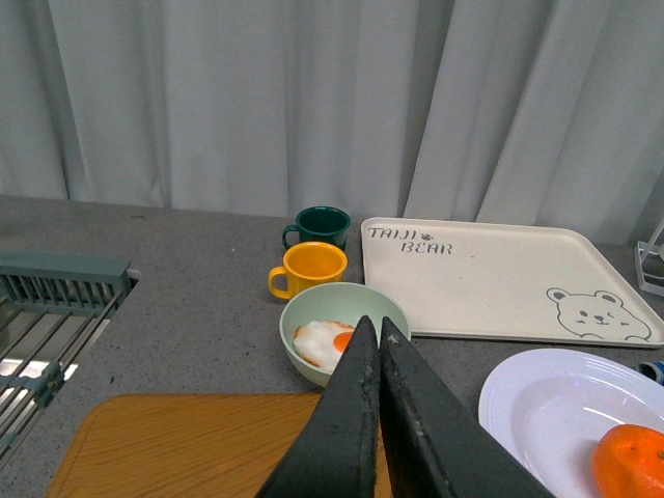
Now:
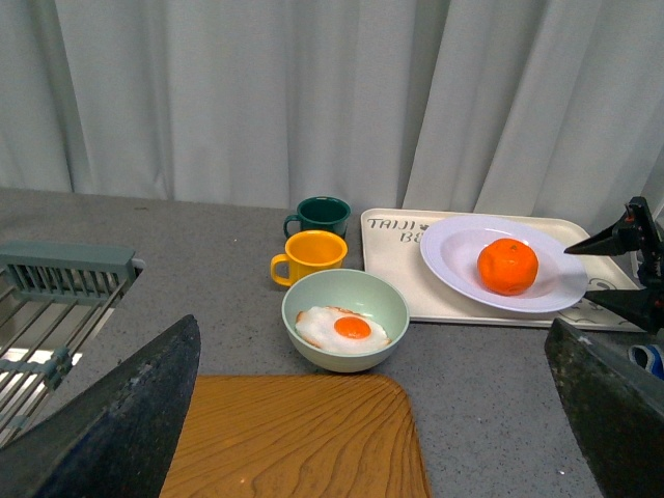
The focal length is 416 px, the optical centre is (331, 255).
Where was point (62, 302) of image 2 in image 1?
[56, 313]
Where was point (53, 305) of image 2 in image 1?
[47, 316]
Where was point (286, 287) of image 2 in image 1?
[285, 301]
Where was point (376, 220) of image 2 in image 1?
[376, 229]
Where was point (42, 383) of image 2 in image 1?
[32, 400]
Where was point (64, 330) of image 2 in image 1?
[59, 340]
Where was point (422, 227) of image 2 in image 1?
[424, 237]
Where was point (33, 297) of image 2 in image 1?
[27, 307]
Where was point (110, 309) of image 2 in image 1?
[105, 320]
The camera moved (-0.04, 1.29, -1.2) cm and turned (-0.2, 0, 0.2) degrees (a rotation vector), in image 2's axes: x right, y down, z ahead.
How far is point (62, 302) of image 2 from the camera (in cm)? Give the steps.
Match in image 1: (56, 313)
Lens distortion: small
Corrected for the turn = (56, 313) rotated by (0.2, 0, -0.2) degrees = (56, 312)
Parallax in y = 312 - 302 = 10 px
Pixels from centre = 312 - 255 = 57 px
Depth = (focal length * move down - pixels from centre * move ahead) / parallax = (416 * 1.29 - 57 * (-1.2)) / 10 = (536.64 - (-68.4)) / 10 = 605.04 / 10 = 60.5 cm
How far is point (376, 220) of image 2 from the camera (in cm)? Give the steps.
Match in image 1: (376, 229)
Lens distortion: small
Corrected for the turn = (376, 229) rotated by (0.2, 0, -0.2) degrees = (376, 227)
Parallax in y = 227 - 220 = 7 px, too small to triangulate
Depth: about 70.4 cm
